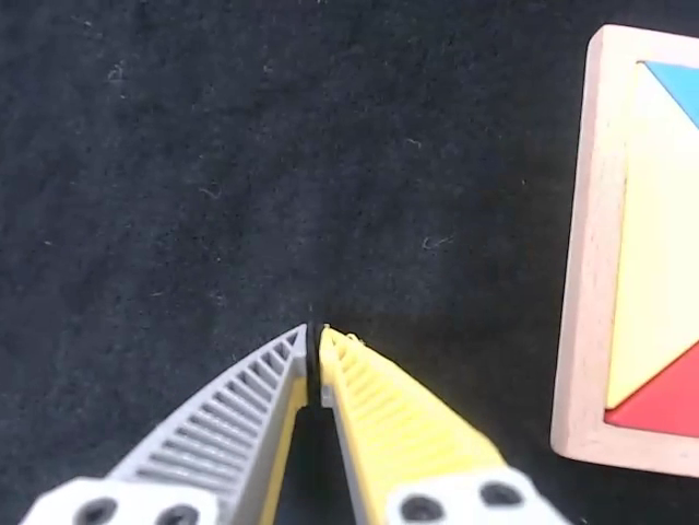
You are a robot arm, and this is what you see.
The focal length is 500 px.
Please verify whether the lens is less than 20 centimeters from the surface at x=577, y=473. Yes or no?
yes
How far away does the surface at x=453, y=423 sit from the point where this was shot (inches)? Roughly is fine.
It's 4 inches away.
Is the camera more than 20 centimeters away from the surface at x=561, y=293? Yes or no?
no
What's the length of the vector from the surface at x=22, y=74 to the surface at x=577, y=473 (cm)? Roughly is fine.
Best guess: 19 centimeters.
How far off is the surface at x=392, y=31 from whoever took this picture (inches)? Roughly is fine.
Depth: 6 inches.
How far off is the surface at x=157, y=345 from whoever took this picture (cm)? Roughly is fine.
I'd say 14 centimeters.
